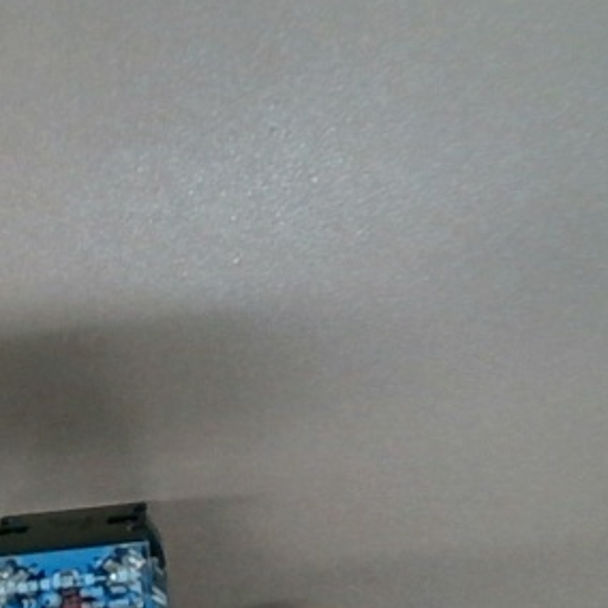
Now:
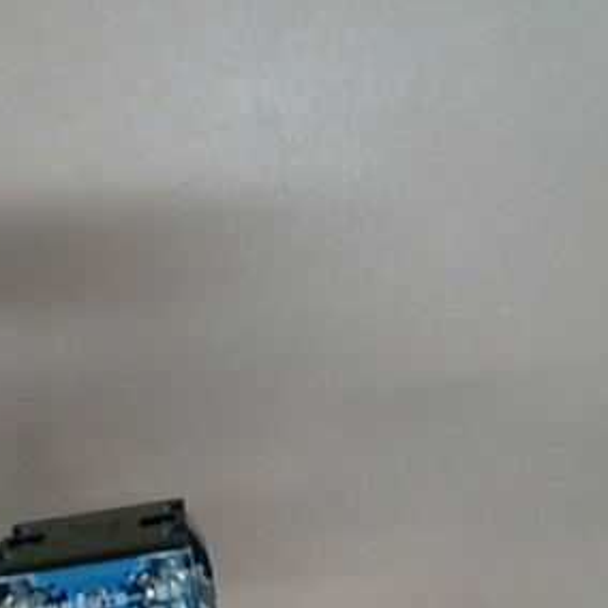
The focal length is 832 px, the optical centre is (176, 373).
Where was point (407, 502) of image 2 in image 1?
[453, 562]
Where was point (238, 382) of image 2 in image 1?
[213, 395]
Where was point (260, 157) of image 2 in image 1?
[233, 83]
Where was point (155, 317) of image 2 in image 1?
[94, 306]
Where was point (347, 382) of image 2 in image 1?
[364, 392]
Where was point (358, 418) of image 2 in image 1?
[380, 444]
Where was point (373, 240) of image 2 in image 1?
[390, 195]
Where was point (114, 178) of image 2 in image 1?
[35, 114]
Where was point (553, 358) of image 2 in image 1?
out of view
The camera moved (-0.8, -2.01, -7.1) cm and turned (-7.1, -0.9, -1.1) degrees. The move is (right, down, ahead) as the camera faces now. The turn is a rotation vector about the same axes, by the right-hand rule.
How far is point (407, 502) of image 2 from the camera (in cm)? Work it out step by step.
Match in image 1: (453, 562)
Lens distortion: small
With the camera's turn undone = (453, 562) rotated by (7.1, 0.9, 1.1) degrees = (459, 462)
Shift in x = 459 - 407 = 52 px
Pixels from centre = 459 - 176 = 283 px
Depth = (focal length × move right - pixels from centre × move ahead) / shift = (832 × (-0.8) - 283 × (-7.1)) / 52 = (-665.6 - (-2009.3)) / 52 = 1343.7 / 52 = 25.8 cm
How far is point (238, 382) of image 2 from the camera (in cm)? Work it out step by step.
Match in image 1: (213, 395)
Lens distortion: small
With the camera's turn undone = (213, 395) rotated by (7.1, 0.9, 1.1) degrees = (227, 292)
Shift in y = 292 - 382 = -90 px
Pixels from centre = 292 - 373 = -81 px
Depth = (focal length × move down - pixels from centre × move ahead) / shift = (832 × (-2.01) - (-81) × (-7.1)) / (-90) = (-1672.32 - 575.1) / (-90) = -2247.42 / (-90) = 25.0 cm
